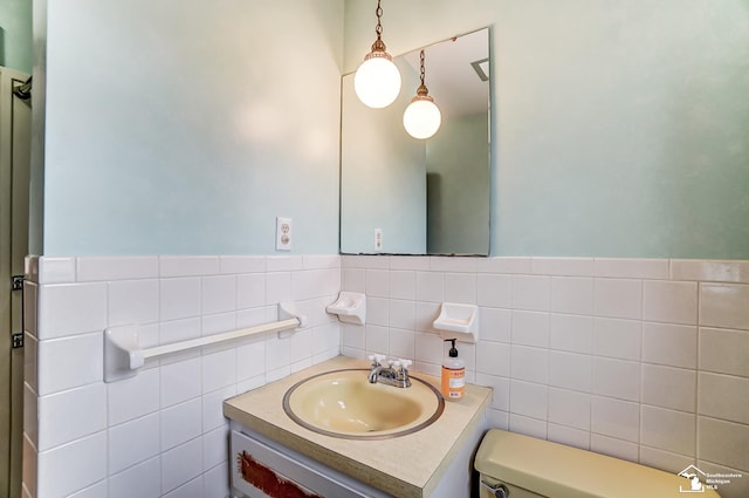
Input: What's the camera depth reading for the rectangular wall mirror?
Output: Looks like 141 centimeters.
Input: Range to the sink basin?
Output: 126 centimeters or so.
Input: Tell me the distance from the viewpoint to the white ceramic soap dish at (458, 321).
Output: It's 123 centimeters away.
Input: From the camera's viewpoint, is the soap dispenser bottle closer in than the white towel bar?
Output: no
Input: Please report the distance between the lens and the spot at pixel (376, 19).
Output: About 147 centimeters.
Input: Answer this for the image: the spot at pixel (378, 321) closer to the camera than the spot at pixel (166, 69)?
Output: no
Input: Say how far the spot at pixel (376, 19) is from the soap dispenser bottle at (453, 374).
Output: Estimated: 130 centimeters.
